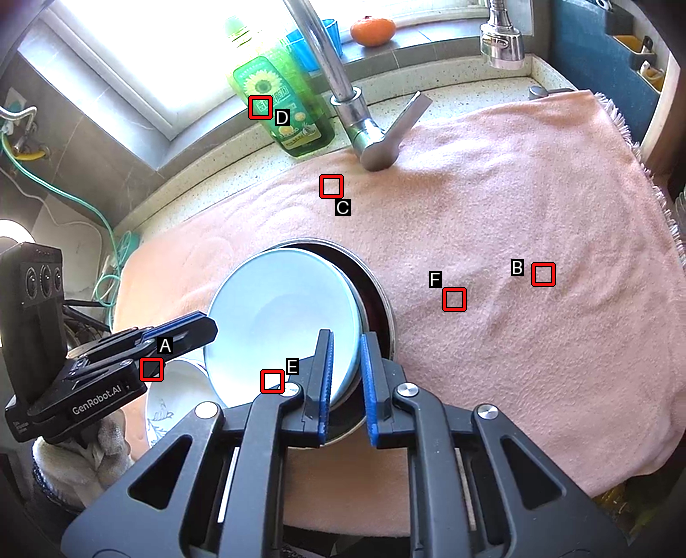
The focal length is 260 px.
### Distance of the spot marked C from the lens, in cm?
29.0

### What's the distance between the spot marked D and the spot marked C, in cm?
15.5

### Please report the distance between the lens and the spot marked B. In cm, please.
17.8

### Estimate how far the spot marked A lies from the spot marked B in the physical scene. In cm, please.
29.8

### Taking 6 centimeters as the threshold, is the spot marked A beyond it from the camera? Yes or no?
yes

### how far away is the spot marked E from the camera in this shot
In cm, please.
16.0

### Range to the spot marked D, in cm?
29.1

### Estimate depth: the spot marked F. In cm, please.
20.3

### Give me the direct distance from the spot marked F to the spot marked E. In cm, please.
15.2

